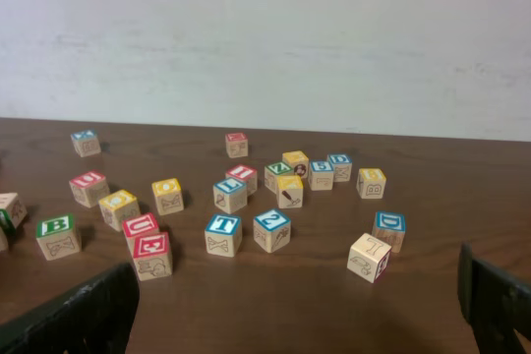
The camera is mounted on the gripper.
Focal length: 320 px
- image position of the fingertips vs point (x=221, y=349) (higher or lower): Higher.
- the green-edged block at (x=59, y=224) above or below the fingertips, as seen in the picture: Above.
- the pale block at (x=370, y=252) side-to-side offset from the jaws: Right 7.0 cm.
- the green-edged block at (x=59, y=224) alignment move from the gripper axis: Left 23.7 cm; down 10.4 cm.
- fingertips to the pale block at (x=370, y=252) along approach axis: 17.6 cm.
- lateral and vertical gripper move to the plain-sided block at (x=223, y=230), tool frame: Left 7.3 cm; down 11.1 cm.
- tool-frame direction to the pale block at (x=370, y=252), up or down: Down.
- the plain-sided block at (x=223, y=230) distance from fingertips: 23.6 cm.
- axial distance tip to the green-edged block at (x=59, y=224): 19.2 cm.
